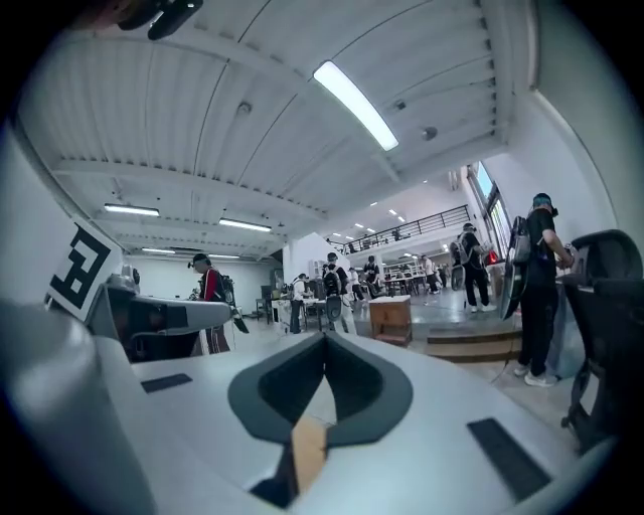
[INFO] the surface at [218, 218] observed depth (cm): 312.6
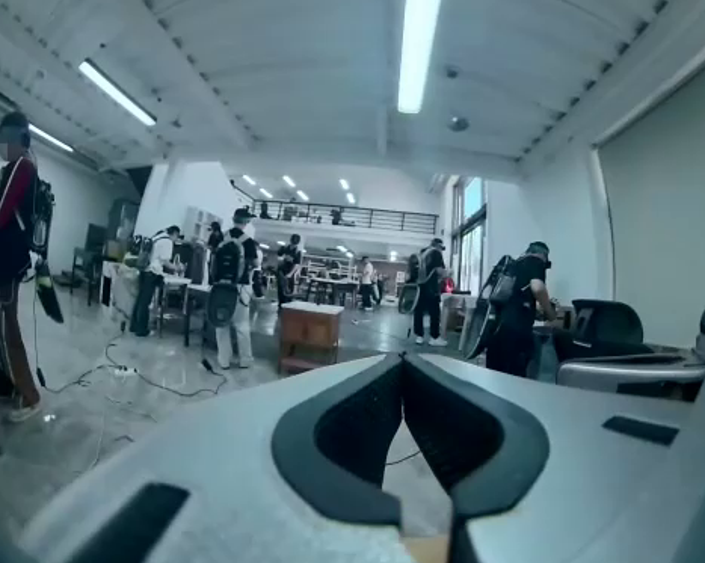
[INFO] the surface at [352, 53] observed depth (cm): 130.3
